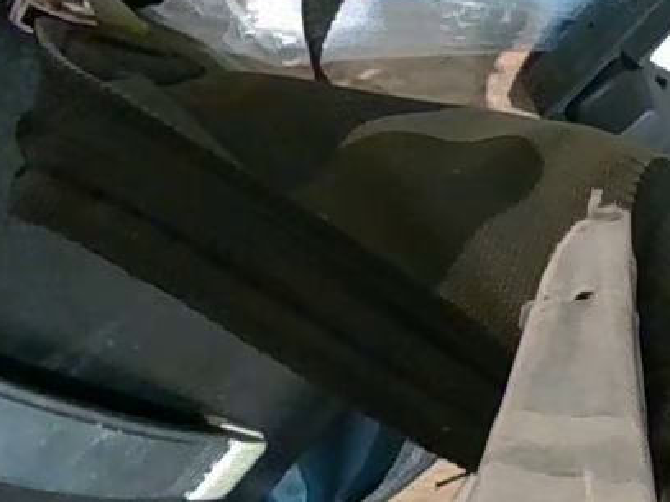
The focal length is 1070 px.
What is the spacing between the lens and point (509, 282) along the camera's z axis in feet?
0.464

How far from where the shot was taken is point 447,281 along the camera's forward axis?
0.148 metres

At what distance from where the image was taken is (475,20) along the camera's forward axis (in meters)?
0.551

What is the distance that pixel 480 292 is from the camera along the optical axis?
0.472ft

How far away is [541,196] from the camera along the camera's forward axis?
15.1cm

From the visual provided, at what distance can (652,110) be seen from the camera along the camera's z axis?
0.596 m

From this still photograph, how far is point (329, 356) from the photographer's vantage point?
150 mm

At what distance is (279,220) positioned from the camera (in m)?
0.157
